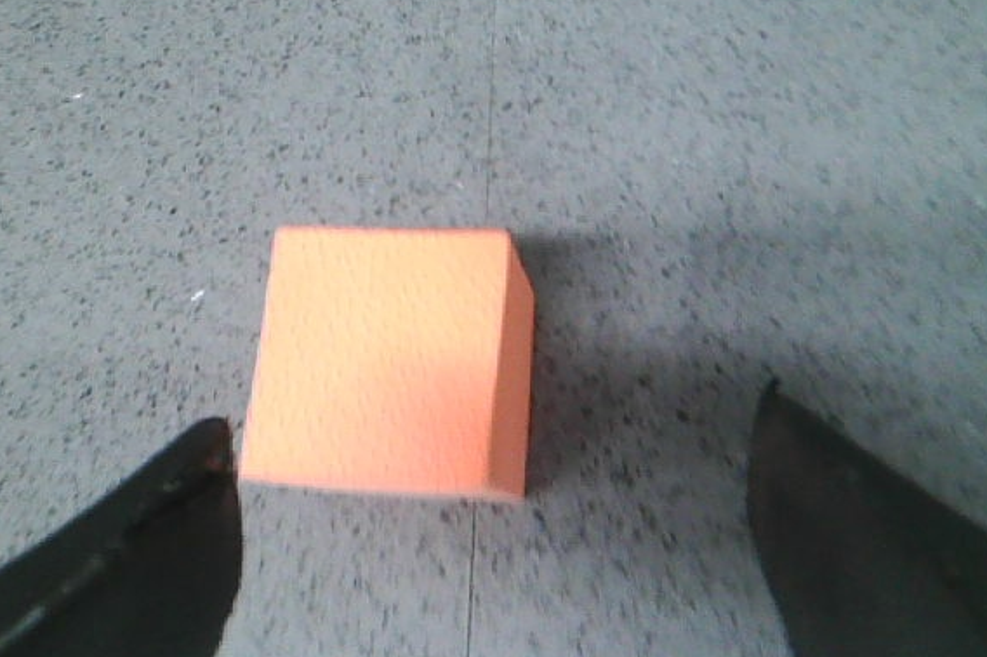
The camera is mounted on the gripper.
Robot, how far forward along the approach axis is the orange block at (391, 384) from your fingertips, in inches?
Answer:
3.1
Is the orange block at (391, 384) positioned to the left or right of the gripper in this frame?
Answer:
left
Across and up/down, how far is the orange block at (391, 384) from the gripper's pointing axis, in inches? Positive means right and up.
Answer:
-0.9, -1.3
